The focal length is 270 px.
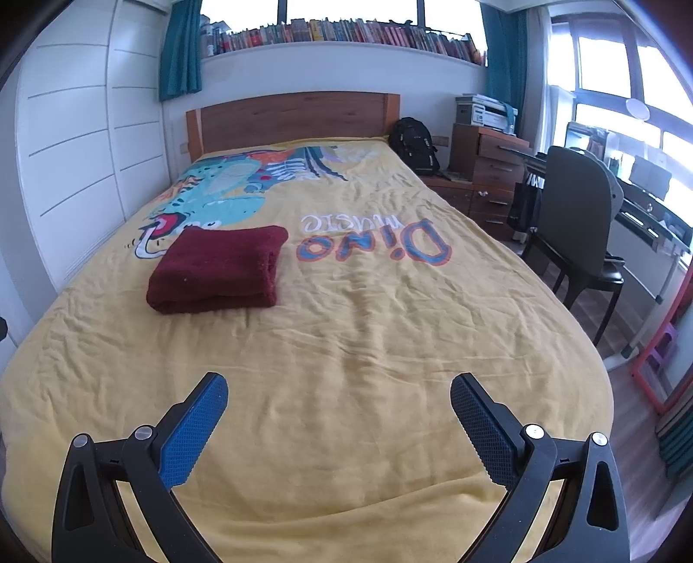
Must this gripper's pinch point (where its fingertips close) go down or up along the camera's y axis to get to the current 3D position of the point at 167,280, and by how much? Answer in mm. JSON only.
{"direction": "up", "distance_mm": 62}

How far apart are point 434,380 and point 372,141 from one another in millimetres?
1673

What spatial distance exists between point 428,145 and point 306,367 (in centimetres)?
175.8

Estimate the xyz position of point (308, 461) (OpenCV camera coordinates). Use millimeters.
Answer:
(-35, 177, 246)

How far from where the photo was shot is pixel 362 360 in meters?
0.349

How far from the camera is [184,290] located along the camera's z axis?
0.387m

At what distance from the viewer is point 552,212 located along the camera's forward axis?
2.730ft

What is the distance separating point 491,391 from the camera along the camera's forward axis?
11.81 inches

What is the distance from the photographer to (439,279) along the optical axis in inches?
19.04

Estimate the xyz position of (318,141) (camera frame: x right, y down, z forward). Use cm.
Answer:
(-14.4, -100.0, 152.7)

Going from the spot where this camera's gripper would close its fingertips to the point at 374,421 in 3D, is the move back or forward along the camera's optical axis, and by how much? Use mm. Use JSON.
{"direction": "forward", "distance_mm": 152}

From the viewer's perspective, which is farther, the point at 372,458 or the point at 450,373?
the point at 450,373

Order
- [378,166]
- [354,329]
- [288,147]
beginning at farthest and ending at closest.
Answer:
[288,147] → [378,166] → [354,329]

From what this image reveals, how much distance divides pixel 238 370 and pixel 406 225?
0.569m

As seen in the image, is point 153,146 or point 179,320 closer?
point 179,320

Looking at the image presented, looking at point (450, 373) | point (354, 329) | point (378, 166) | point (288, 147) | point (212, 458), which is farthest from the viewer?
point (288, 147)

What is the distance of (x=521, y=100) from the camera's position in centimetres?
129.6

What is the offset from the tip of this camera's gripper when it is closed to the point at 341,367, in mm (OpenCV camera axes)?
(0, 57, 214)

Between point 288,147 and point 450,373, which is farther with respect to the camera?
point 288,147

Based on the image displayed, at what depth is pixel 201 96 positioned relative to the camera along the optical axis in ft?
4.513

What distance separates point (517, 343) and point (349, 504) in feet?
1.112

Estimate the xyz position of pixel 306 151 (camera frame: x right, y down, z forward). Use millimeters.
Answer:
(-207, -861, 1423)

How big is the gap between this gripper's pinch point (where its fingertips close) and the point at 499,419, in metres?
0.078

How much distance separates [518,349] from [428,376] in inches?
6.55

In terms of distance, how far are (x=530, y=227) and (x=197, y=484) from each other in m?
2.001

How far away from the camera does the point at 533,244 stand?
100.7 cm

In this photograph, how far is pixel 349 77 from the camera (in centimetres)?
140.9
